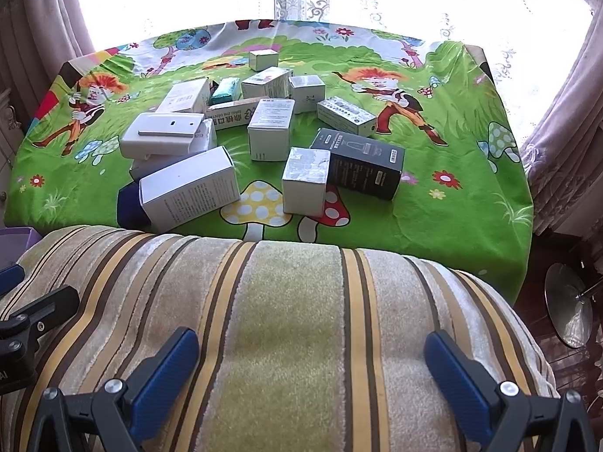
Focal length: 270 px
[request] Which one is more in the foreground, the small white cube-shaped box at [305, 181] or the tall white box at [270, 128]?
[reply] small white cube-shaped box
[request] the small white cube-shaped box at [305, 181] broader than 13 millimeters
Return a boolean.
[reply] True
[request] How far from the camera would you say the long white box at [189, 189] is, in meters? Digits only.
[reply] 0.200
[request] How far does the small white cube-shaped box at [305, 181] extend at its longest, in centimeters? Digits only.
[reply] 5.7
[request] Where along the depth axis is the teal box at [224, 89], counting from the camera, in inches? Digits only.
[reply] 12.3
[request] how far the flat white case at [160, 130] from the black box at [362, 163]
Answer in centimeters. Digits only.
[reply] 19.4
